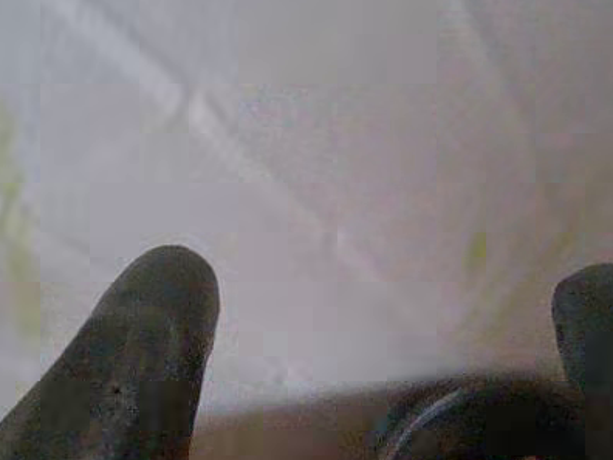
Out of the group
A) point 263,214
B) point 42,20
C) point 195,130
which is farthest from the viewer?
point 263,214

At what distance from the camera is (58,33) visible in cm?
23.1

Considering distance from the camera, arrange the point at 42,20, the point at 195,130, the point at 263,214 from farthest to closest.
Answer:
the point at 263,214 > the point at 195,130 > the point at 42,20

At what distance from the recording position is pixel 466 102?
26.7 centimetres

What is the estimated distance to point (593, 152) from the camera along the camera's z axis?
29.7cm

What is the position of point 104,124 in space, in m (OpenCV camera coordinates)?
(-0.082, -0.042, 0.261)

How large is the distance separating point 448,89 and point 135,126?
129 mm

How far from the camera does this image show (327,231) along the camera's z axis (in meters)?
0.32

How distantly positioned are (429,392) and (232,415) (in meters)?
0.15

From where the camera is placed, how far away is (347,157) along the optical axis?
0.28 metres

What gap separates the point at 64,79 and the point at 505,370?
351 millimetres

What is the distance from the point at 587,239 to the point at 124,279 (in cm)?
31.6

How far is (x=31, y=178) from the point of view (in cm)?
27.9

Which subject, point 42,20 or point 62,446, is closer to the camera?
point 62,446

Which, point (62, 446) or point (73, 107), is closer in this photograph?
point (62, 446)

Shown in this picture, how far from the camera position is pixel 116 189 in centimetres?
28.7

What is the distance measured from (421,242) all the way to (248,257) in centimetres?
9.2

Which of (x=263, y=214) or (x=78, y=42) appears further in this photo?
(x=263, y=214)

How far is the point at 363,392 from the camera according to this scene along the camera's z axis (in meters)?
0.45

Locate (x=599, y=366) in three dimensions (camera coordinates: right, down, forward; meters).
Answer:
(0.040, 0.019, 0.084)

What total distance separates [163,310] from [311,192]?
0.22 meters

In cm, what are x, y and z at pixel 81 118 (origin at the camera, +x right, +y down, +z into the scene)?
(-9.0, -4.4, 25.8)

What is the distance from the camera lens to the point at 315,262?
336 millimetres
